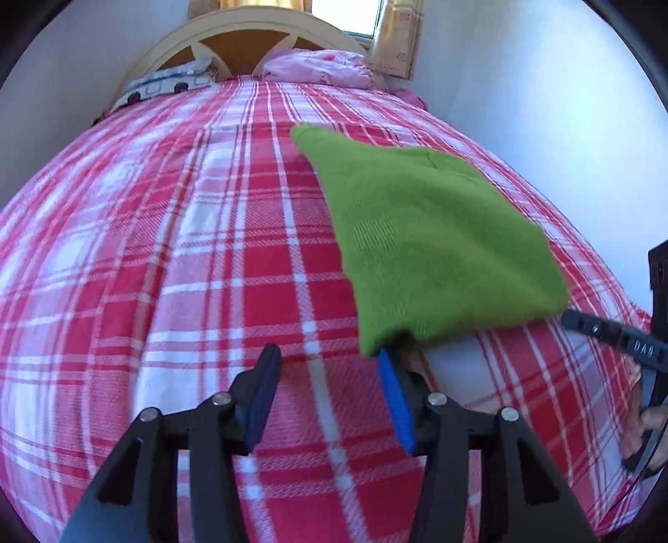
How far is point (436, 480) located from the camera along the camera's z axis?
0.142ft

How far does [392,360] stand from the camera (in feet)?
0.331

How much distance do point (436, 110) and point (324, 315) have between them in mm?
2180

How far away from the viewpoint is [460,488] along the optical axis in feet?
0.129

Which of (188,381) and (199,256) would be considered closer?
(188,381)

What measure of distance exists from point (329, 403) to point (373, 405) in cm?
2.1

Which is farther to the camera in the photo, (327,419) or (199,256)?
(199,256)

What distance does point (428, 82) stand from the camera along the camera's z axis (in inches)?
53.74

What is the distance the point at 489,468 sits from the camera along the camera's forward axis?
0.168 ft

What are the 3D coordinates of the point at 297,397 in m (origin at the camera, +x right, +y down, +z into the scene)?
(-0.014, 0.052, 0.111)

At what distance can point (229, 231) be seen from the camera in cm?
17.9

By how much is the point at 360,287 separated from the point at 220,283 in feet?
0.275

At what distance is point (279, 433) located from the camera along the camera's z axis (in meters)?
0.099

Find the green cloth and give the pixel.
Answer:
[439,251]

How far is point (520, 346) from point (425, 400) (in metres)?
0.125

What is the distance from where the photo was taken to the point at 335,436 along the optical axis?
10.1 cm

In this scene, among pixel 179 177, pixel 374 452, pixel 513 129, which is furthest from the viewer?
pixel 513 129

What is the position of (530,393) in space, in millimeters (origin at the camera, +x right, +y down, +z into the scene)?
(134, 71, 119)
